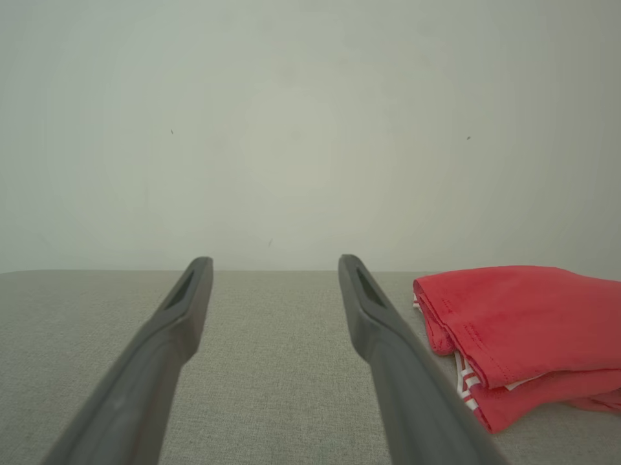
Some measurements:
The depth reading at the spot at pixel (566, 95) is 57.6 cm.
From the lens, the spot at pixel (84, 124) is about 65.5 cm away.
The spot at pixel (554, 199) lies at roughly 61.8 cm from the camera.
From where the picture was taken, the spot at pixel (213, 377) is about 28.5 cm away.
